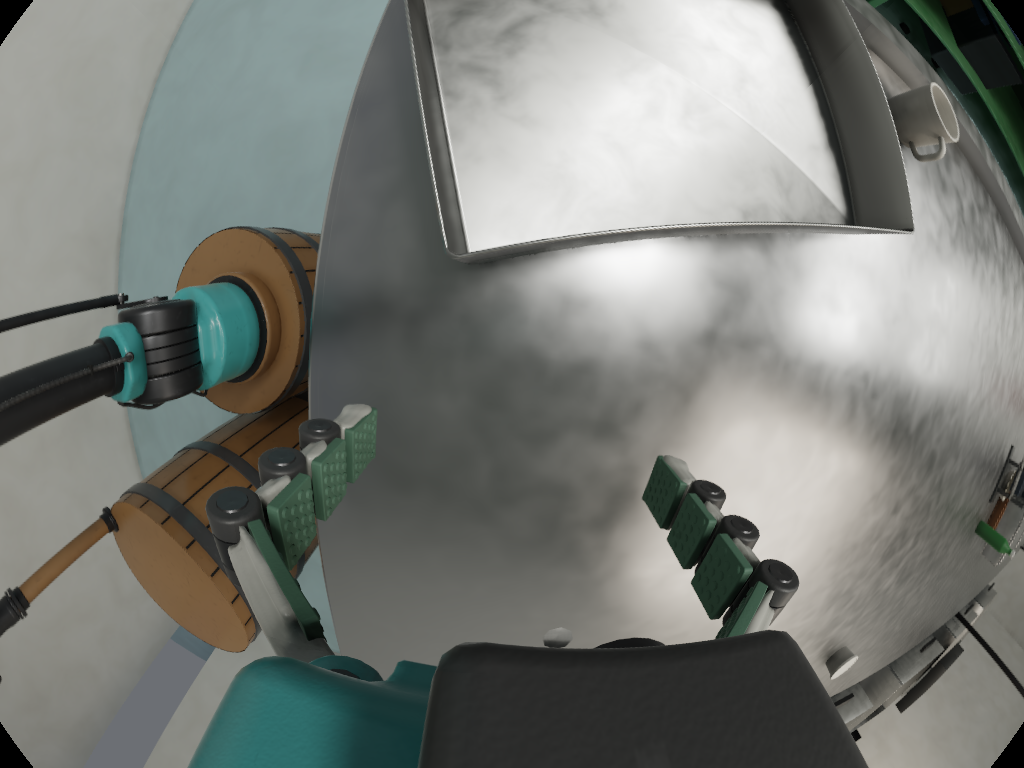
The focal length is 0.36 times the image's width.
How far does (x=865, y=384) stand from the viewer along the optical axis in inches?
13.69

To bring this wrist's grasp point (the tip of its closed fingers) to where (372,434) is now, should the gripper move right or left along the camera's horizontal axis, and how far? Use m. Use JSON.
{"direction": "left", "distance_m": 0.057}

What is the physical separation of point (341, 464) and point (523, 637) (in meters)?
0.500

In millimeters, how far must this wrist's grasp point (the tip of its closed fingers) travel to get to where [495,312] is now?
209

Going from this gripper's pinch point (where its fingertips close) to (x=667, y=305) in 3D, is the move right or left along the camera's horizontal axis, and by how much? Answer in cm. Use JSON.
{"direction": "right", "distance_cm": 14.7}

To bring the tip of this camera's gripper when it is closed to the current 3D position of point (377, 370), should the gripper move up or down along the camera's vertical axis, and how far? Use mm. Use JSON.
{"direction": "up", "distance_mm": 43}

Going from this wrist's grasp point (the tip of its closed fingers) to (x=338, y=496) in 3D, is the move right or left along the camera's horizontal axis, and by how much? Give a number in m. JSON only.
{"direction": "left", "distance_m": 0.060}

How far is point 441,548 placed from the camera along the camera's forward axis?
0.409 metres

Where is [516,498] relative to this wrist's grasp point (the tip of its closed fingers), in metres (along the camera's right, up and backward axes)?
(0.003, -0.094, -0.240)

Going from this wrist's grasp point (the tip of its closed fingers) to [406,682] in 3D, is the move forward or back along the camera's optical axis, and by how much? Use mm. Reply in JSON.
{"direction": "back", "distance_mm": 112}

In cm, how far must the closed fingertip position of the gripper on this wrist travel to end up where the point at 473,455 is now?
23.4

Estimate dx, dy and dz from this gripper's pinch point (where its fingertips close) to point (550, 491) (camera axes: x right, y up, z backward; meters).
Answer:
(0.039, -0.085, -0.237)

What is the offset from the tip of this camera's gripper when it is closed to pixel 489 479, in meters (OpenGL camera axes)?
(-0.026, -0.071, -0.234)

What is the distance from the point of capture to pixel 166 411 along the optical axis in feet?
4.585

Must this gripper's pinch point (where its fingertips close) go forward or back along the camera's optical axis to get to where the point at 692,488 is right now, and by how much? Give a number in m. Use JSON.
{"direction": "back", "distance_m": 0.026}

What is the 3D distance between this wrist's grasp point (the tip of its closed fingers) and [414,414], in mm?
236

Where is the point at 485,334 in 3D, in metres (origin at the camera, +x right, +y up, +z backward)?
(-0.024, 0.046, -0.338)

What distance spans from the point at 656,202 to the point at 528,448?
271 millimetres

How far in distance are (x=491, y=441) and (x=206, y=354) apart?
42.8 cm

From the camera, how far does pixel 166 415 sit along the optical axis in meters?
1.404
